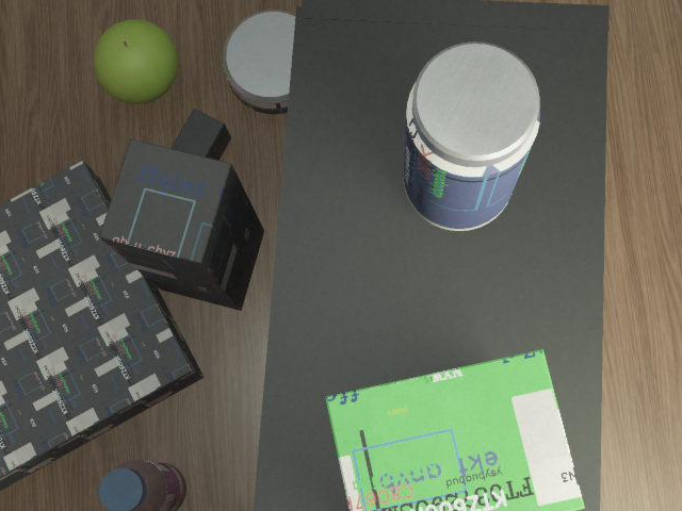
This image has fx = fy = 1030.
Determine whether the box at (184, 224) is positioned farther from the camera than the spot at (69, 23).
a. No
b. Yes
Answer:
a
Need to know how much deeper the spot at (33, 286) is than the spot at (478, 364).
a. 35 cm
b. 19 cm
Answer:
a
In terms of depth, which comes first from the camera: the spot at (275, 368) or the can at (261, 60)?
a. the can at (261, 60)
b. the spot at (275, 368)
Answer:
b
